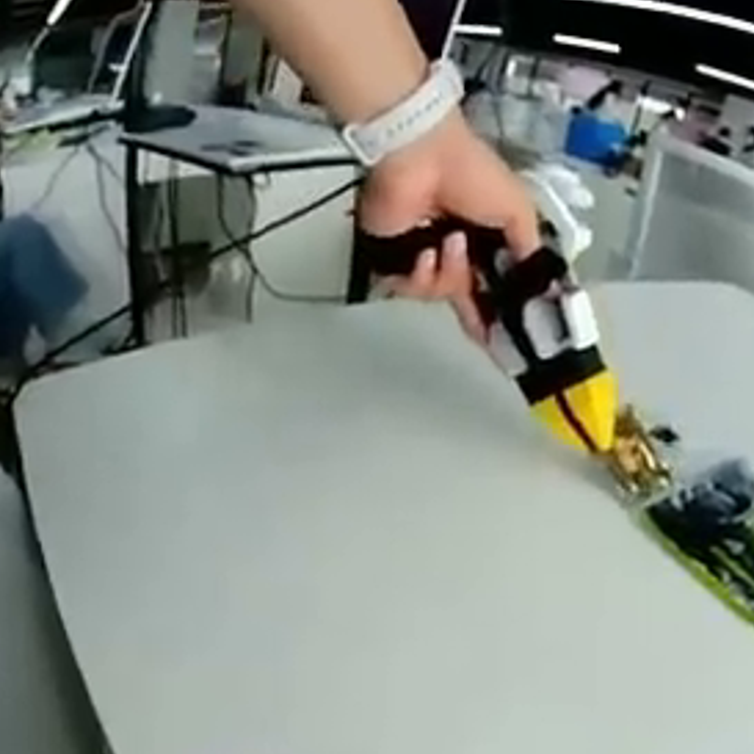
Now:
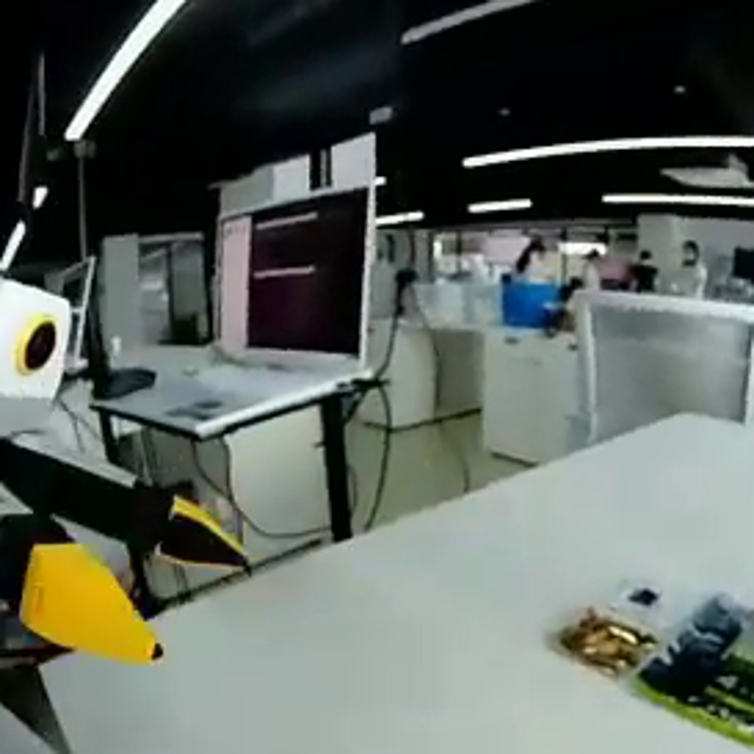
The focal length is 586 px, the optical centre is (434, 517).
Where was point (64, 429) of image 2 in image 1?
[86, 169]
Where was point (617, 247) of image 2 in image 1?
[695, 116]
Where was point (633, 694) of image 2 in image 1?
[638, 527]
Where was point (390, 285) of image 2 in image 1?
[457, 87]
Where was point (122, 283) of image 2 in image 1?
[174, 45]
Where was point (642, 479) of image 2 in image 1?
[679, 327]
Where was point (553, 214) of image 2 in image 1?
[639, 66]
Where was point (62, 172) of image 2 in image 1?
out of view
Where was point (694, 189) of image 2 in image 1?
out of view
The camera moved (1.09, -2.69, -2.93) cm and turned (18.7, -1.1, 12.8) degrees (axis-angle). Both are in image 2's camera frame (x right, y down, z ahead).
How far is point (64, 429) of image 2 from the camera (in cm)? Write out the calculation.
Same point in image 1: (86, 169)
Lens distortion: too large to triangulate
Depth ~ 138.4 cm
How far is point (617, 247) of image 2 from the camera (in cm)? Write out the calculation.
Same point in image 1: (695, 116)
Lens distortion: too large to triangulate
Depth ~ 523.0 cm
